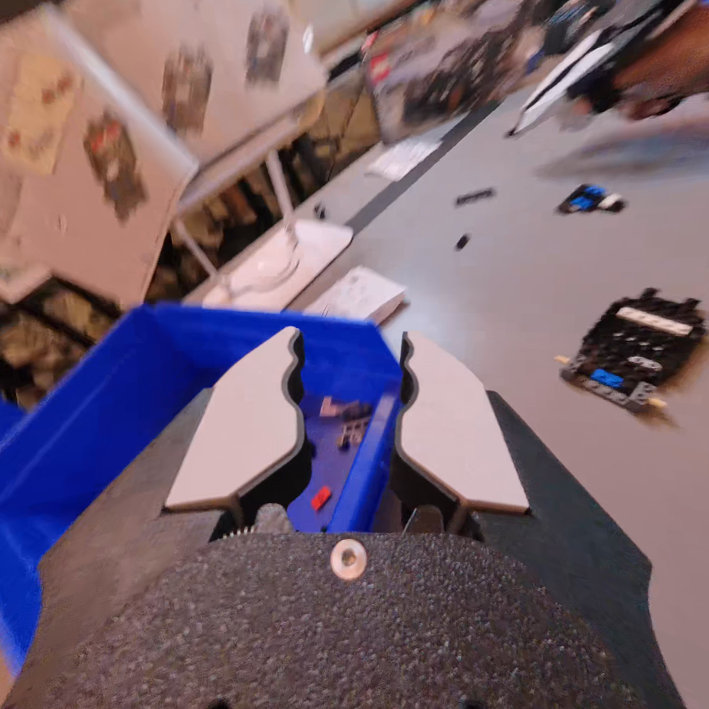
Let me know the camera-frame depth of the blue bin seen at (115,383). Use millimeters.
303
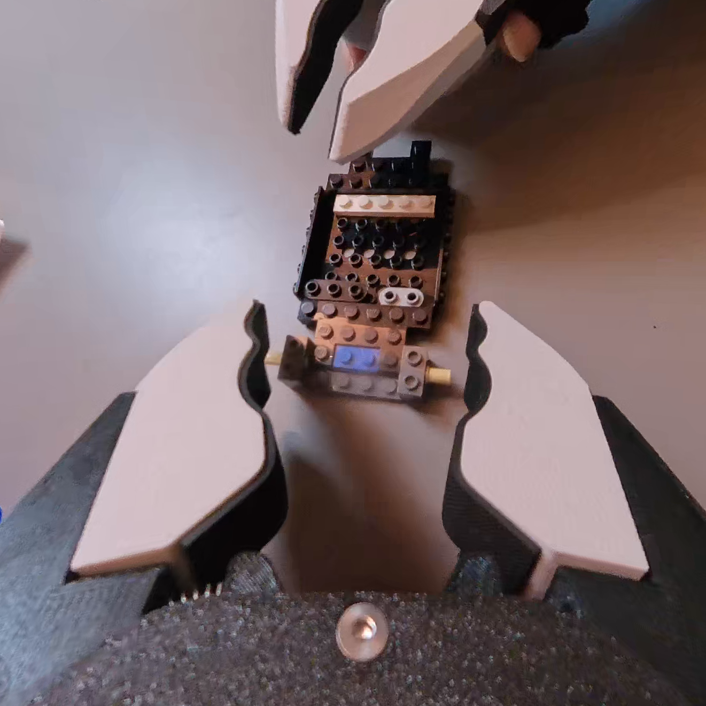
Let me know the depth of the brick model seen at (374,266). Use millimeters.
160
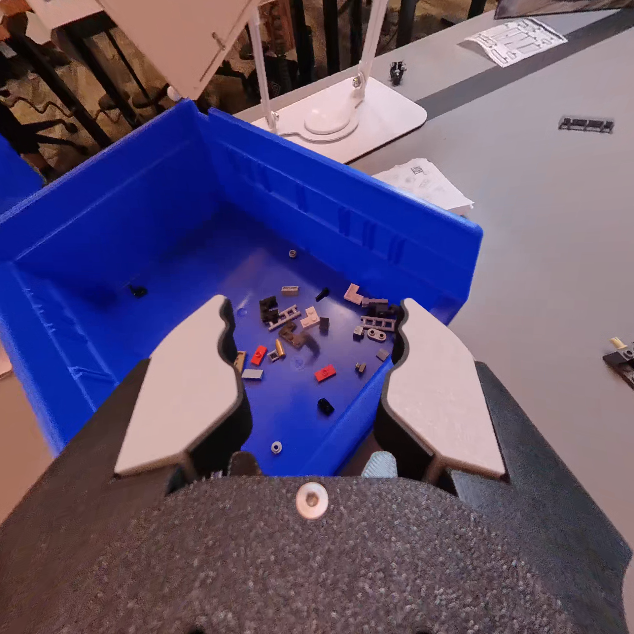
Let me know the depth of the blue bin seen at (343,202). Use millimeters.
191
